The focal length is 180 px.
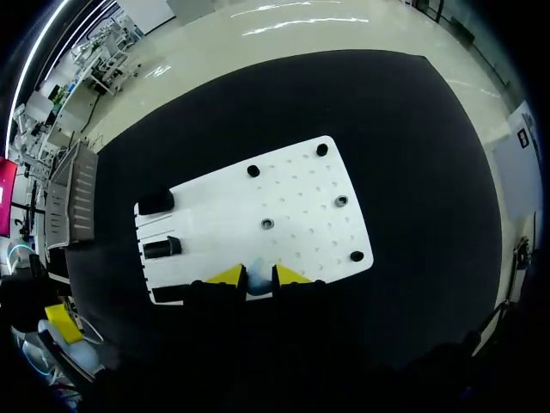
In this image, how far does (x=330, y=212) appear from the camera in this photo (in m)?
0.18

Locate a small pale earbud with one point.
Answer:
[259,279]

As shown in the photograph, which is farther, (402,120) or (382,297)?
(402,120)

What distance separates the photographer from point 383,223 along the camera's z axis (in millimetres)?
171

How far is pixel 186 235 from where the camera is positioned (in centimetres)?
20.7

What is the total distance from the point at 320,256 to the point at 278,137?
5.77 inches

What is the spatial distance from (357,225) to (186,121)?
28.0cm

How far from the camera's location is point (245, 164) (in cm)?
20.9

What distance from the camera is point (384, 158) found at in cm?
18.3

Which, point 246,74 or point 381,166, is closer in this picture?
point 381,166

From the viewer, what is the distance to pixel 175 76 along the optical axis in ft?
4.76

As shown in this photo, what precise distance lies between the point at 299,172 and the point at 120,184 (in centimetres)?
31.1

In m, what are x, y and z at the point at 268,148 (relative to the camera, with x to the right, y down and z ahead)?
(0.004, -0.063, 0.212)

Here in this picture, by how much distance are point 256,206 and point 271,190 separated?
24mm

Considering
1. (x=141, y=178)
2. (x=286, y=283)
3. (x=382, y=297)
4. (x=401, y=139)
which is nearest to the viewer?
(x=286, y=283)

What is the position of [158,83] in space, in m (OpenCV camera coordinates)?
(-1.224, -1.361, 1.499)

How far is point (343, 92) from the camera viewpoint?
209 mm

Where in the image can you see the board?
[284, 198]

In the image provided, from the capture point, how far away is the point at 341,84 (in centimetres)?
21.2
